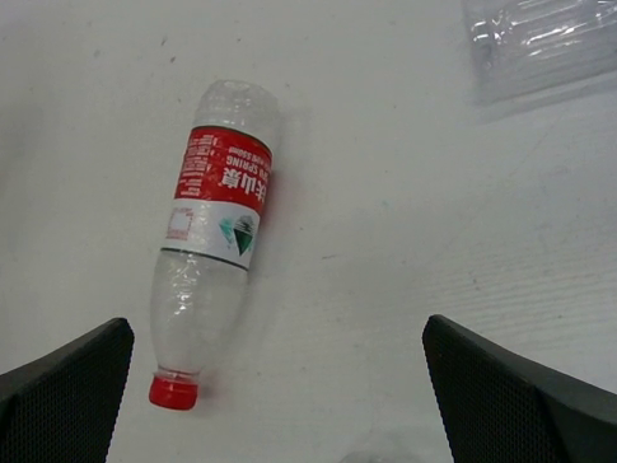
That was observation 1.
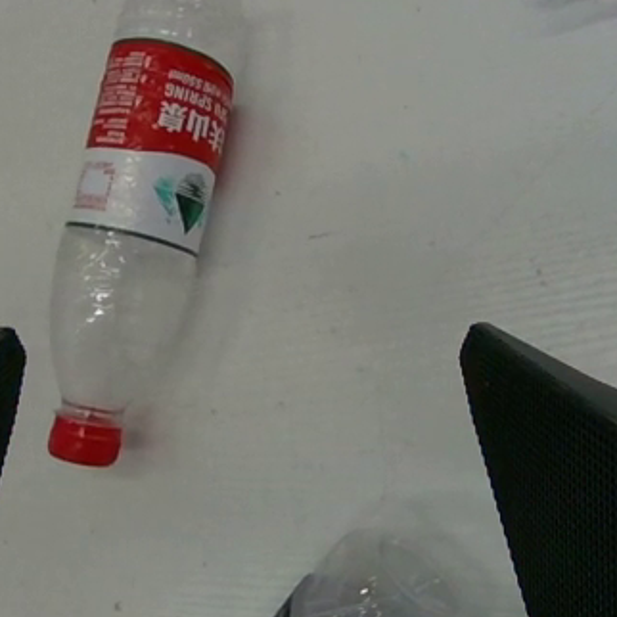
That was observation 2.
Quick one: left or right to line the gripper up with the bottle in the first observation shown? Left
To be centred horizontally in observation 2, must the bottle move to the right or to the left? Right
